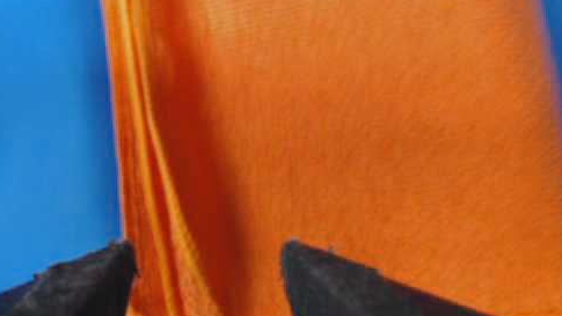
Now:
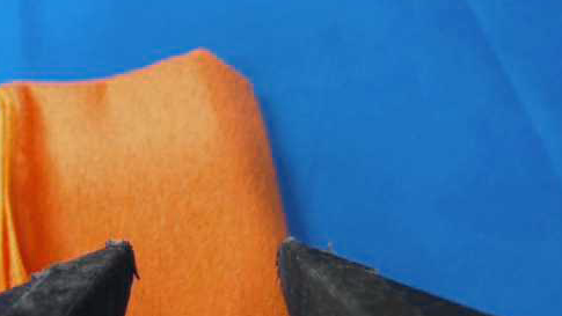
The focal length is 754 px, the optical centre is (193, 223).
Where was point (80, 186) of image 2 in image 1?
[247, 78]
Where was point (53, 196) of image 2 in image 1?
[211, 93]
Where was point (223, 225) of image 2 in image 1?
[470, 141]
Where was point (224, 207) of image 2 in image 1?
[470, 112]
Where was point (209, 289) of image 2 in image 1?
[451, 244]
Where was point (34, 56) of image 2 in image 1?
out of view
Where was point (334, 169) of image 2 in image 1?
out of view
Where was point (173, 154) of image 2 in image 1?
[384, 20]
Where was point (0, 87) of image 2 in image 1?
out of view
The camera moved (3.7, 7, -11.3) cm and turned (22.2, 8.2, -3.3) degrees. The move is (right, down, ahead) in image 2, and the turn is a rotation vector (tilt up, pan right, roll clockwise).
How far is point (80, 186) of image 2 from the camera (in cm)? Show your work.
Same point in image 1: (247, 78)
Lens distortion: small
Without the rotation = (247, 78) rotated by (-22.2, -8.2, 3.3) degrees = (137, 374)
Disparity in y = 374 − 186 = 188 px
Pixels from centre = 374 − 223 = 151 px
Depth = (focal length × move down − pixels from centre × move ahead) / disparity = (754 × 7 − 151 × (-11.3)) / 188 = (5278 − (-1706.3)) / 188 = 6984.3 / 188 = 37.2 cm
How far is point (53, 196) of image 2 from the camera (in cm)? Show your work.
Same point in image 1: (211, 93)
Lens distortion: small
Without the rotation = (211, 93) rotated by (-22.2, -8.2, 3.3) degrees = (100, 388)
Disparity in y = 388 − 196 = 192 px
Pixels from centre = 388 − 223 = 165 px
Depth = (focal length × move down − pixels from centre × move ahead) / disparity = (754 × 7 − 165 × (-11.3)) / 192 = (5278 − (-1864.5)) / 192 = 7142.5 / 192 = 37.2 cm
